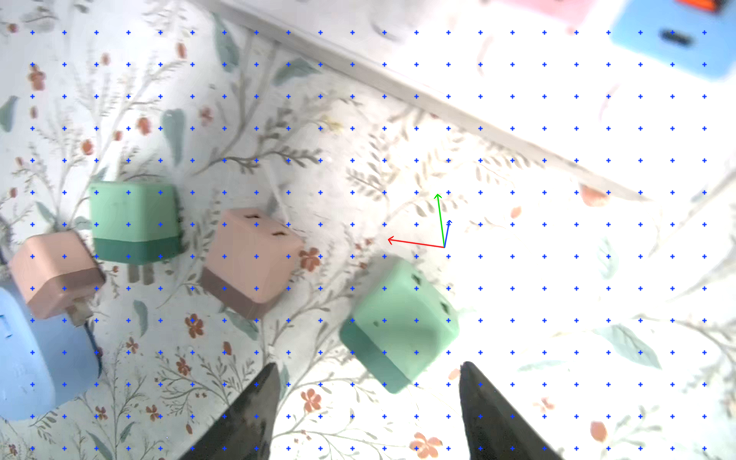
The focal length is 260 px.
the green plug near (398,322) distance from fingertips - 0.030 m.
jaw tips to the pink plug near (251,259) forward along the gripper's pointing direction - 0.051 m.
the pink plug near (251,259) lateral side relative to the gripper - Left.
